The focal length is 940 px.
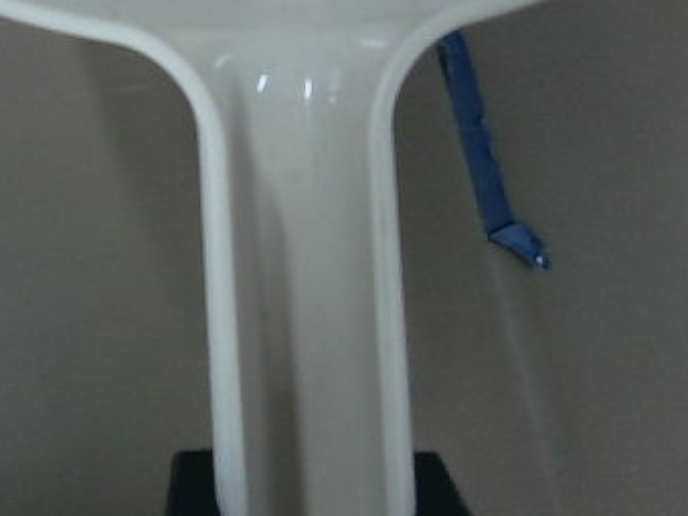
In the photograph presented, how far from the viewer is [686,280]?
32.2 centimetres

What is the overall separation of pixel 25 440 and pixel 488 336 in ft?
0.488

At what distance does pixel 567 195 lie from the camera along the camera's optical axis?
0.314m

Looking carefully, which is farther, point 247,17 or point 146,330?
point 146,330

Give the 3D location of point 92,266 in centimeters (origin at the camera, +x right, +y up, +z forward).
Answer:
(-7.9, -0.3, 28.8)

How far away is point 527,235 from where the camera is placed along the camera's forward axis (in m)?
0.312

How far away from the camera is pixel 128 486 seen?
0.290 metres

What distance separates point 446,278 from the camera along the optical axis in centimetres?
30.7

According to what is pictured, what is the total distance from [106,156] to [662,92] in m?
0.183

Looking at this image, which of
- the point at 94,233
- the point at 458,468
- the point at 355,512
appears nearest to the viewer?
the point at 355,512

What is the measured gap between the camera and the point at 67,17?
0.148 metres

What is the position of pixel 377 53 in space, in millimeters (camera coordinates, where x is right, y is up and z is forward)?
(5, 32, 148)

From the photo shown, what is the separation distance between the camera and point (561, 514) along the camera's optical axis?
31.5 cm

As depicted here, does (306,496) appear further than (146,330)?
No

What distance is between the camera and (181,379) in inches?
11.54

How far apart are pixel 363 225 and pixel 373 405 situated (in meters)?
0.027

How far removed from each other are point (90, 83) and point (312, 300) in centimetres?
17.0

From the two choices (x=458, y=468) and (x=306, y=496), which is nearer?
(x=306, y=496)

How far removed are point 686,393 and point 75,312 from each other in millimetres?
198

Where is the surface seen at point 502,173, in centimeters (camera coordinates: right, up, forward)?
(5.1, 2.8, 31.0)

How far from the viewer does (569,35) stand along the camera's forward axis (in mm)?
313

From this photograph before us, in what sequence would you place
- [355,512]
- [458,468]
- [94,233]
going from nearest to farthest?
[355,512]
[94,233]
[458,468]

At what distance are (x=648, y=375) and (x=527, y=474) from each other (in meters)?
0.051
